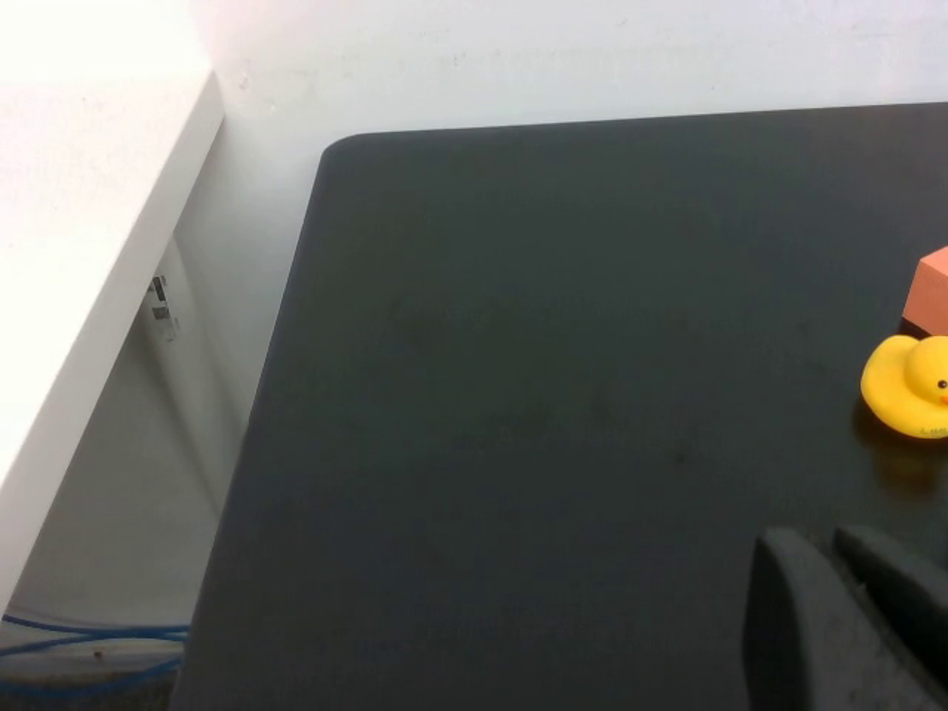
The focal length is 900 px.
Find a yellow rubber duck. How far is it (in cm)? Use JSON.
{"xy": [907, 388], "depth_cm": 43.2}
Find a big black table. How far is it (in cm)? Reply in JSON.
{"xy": [563, 385], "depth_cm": 48.6}
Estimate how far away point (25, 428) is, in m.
0.419
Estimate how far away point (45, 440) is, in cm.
41.8
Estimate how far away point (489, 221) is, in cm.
61.8
